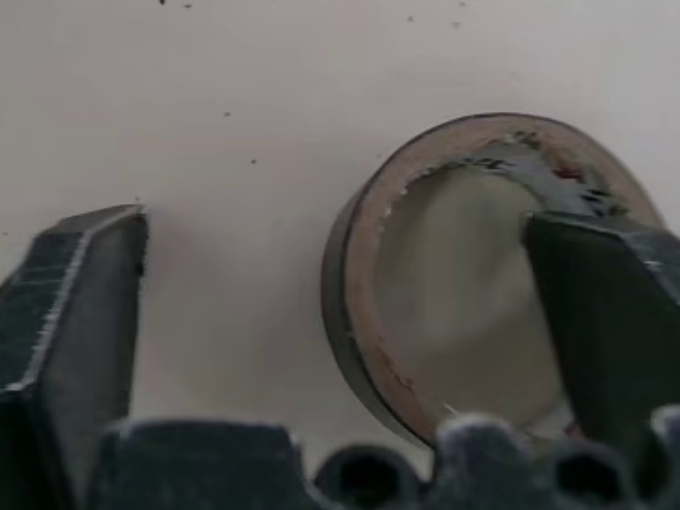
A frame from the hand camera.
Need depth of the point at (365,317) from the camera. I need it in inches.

3.8 in

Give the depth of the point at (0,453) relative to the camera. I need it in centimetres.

6.1 cm

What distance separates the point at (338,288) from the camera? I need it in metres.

0.101 m

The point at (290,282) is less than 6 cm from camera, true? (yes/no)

No

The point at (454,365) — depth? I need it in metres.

0.113 m

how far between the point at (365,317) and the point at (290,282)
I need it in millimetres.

20 mm

